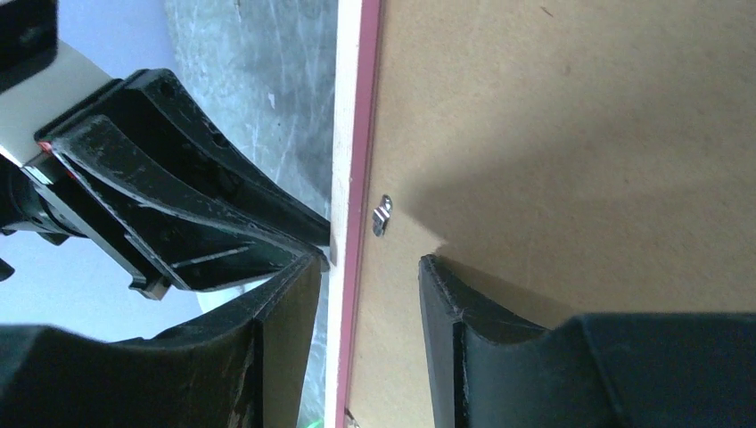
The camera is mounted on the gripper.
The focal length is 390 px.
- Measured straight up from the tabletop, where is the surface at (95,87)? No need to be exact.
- About 9 centimetres.
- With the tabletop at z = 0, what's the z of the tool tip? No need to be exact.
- About 2 centimetres.
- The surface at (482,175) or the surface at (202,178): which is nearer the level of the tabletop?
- The surface at (482,175).
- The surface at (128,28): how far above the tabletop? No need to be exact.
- About 3 centimetres.
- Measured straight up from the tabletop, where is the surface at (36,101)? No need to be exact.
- About 11 centimetres.
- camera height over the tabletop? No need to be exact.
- About 10 centimetres.
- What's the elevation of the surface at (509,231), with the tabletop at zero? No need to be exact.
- About 0 centimetres.
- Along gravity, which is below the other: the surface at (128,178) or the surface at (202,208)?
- The surface at (202,208).
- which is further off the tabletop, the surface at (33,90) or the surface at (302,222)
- The surface at (33,90).
